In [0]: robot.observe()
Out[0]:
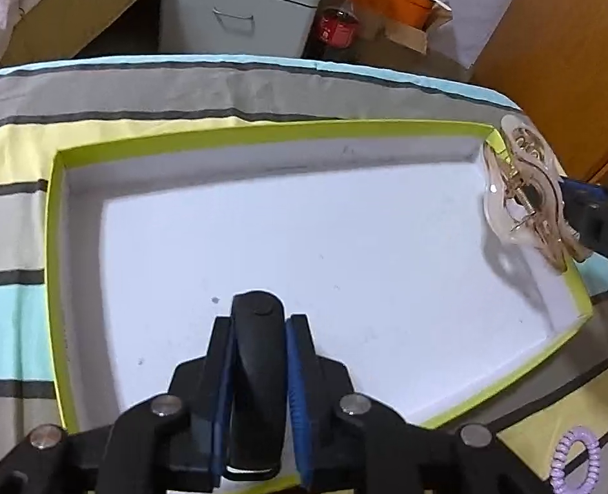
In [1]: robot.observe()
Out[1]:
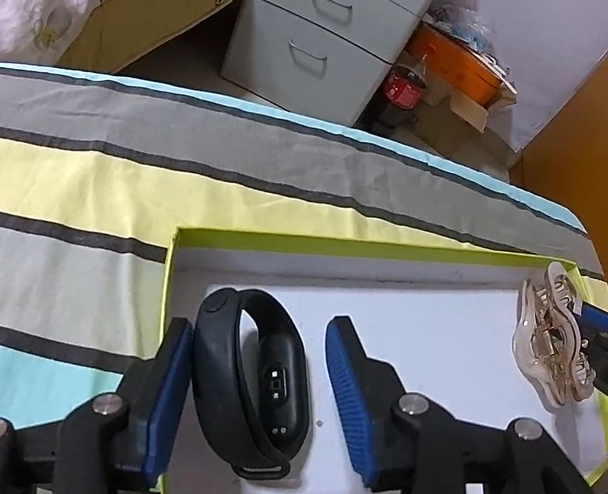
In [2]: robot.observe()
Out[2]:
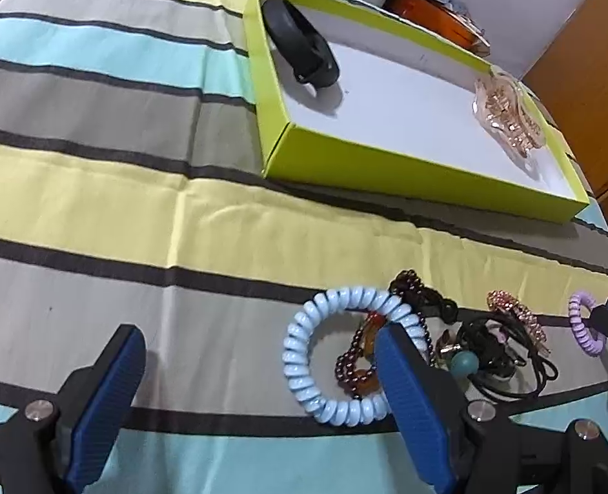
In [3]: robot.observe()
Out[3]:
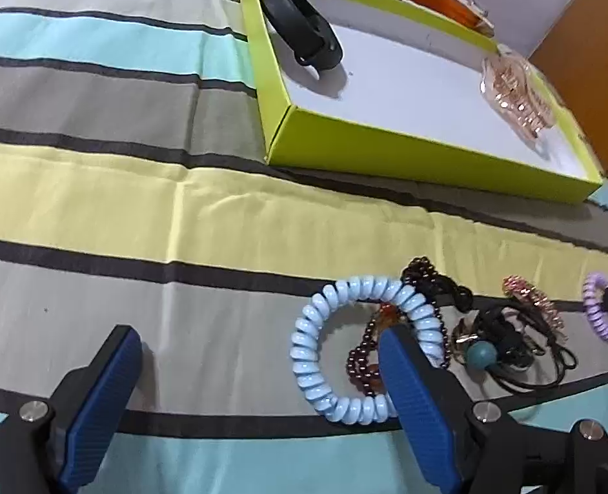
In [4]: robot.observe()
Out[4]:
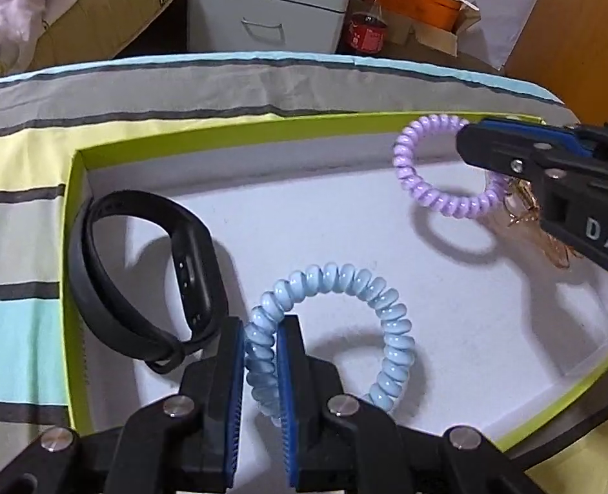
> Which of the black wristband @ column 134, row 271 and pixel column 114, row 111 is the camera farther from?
Pixel column 114, row 111.
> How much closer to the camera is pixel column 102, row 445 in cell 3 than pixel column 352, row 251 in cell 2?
4.1 in.
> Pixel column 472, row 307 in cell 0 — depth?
8.4 in.
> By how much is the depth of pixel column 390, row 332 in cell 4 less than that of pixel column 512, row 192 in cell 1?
7.3 in.
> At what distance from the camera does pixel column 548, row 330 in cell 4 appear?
7.0 in.
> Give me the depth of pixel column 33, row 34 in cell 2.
6.5 in.
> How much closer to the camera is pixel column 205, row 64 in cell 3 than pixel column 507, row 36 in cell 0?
33.4 in.
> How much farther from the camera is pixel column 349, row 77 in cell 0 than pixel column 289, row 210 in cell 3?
4.8 in.
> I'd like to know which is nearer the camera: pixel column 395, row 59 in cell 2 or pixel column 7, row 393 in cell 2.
Pixel column 7, row 393 in cell 2.
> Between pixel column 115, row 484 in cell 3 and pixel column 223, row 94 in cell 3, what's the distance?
6.8 in.
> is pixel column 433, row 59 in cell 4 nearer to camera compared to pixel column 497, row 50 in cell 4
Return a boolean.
True
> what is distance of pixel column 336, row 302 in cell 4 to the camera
6.4 in.
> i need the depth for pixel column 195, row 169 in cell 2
6.5 in.
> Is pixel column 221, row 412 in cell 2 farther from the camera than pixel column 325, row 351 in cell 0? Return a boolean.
False
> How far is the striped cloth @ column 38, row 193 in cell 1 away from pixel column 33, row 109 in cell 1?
2.4 in.
